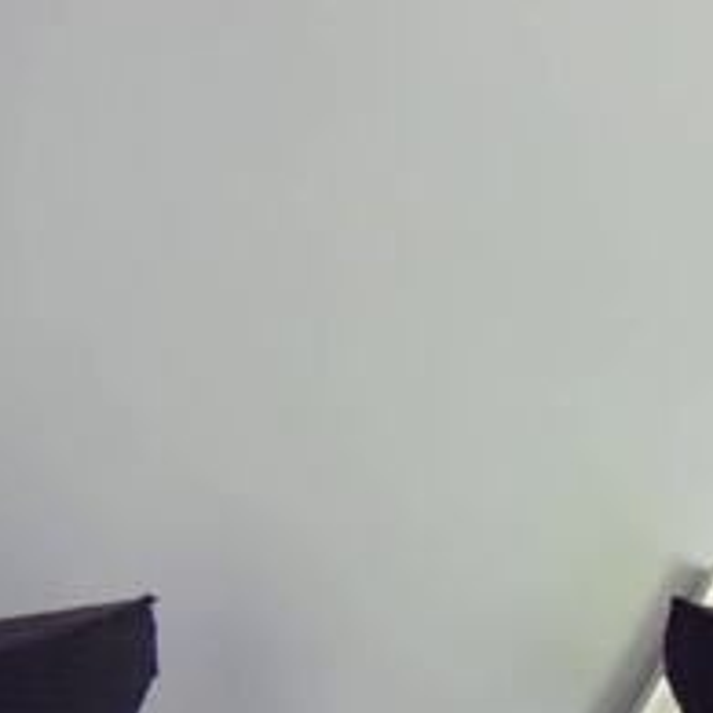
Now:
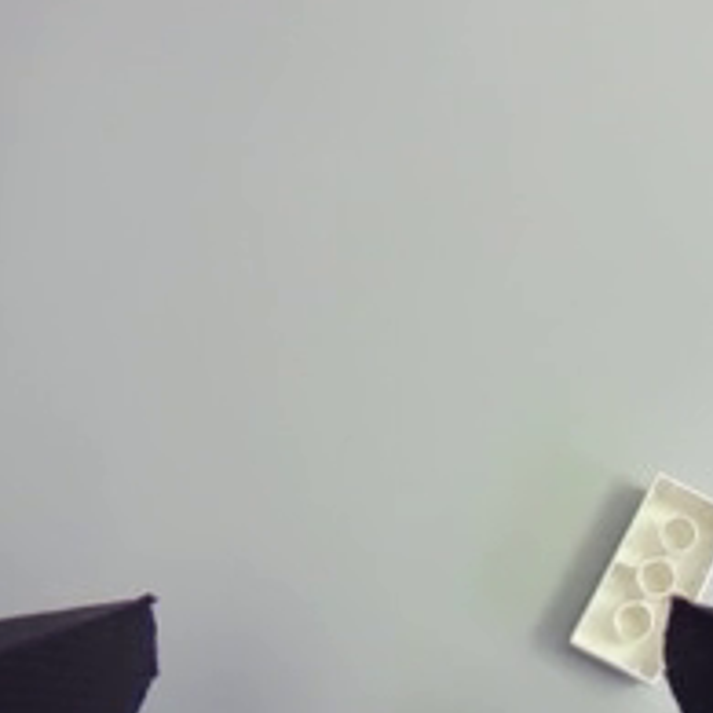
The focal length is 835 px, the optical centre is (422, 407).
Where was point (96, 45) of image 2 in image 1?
[104, 50]
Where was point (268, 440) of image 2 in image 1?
[302, 508]
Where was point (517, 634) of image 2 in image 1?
out of view
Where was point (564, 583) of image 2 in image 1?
[617, 670]
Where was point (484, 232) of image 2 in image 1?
[535, 277]
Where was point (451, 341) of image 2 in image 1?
[500, 402]
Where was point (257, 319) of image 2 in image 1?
[287, 372]
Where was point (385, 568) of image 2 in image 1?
[430, 651]
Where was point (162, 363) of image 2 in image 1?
[183, 418]
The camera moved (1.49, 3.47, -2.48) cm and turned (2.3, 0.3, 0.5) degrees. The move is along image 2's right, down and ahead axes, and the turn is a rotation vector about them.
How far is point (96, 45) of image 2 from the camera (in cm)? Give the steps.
Same point in image 1: (104, 50)
Lens distortion: too large to triangulate
Depth by eye ≈ 39.8 cm
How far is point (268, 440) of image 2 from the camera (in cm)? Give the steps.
Same point in image 1: (302, 508)
Lens distortion: small
Without the rotation = (302, 508) rotated by (-2.3, -0.3, -0.5) degrees = (298, 543)
Shift in y = 543 - 440 = 103 px
Pixels from centre = 543 - 407 = 136 px
Depth = (focal length * move down - pixels from centre * move ahead) / shift = (835 * 3.47 - 136 * (-2.48)) / 103 = (2897.45 - (-337.28)) / 103 = 3234.73 / 103 = 31.4 cm
